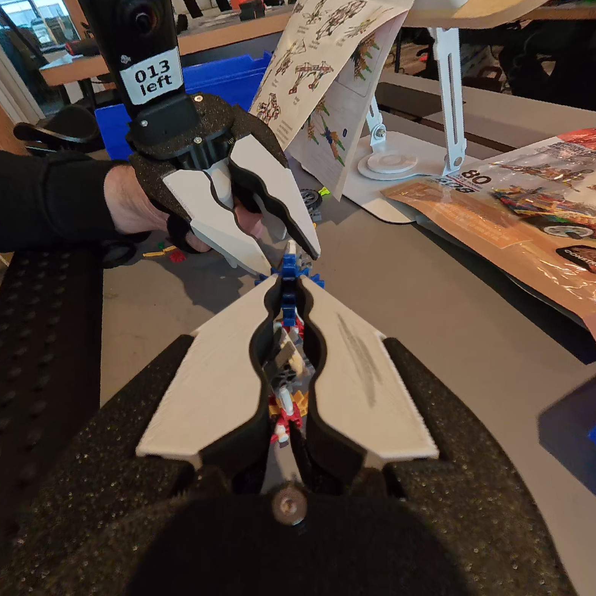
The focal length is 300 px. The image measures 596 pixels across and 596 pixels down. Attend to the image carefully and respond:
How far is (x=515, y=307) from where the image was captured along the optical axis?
228mm

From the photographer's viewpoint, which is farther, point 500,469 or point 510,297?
point 510,297

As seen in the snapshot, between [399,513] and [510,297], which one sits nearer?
[399,513]

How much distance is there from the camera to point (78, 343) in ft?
0.785

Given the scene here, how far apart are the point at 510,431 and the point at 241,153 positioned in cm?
23.5

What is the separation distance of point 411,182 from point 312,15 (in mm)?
184

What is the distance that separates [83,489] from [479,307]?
0.831 ft

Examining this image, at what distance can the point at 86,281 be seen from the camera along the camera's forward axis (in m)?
0.296

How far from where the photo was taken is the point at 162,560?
4.3 cm

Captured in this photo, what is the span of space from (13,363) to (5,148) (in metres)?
0.715

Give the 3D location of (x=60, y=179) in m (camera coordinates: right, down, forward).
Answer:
(-0.212, -0.104, 0.272)

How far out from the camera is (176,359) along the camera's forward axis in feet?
0.279

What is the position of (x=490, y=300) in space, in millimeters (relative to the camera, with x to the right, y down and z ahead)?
(147, 3, 236)

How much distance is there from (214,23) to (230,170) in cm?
104.6

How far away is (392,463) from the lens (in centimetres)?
6.1

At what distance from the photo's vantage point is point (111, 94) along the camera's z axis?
6.761 ft

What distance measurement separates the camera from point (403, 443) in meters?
0.065

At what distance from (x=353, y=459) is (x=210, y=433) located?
3.2 centimetres

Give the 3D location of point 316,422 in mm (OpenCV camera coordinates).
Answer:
(4, 29, 70)

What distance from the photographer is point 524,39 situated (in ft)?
4.932
